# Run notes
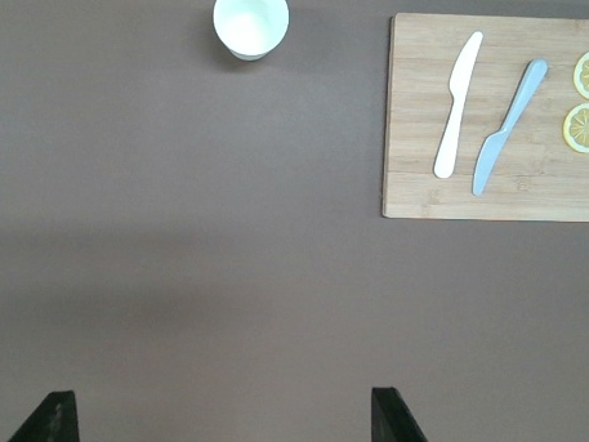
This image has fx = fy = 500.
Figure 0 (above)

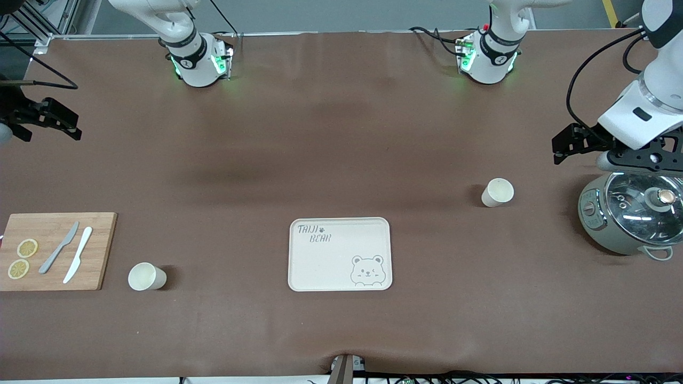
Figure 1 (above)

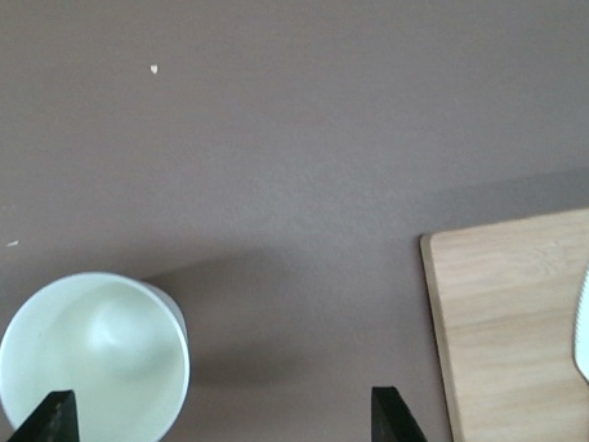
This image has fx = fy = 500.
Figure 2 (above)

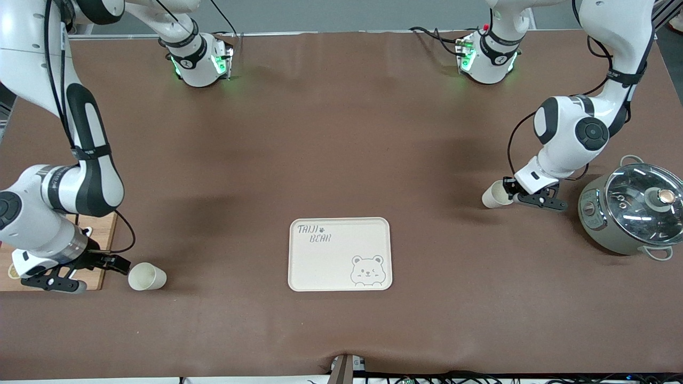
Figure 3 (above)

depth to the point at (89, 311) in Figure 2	10 inches
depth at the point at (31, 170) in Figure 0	22 inches
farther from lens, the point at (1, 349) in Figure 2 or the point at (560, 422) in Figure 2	the point at (560, 422) in Figure 2
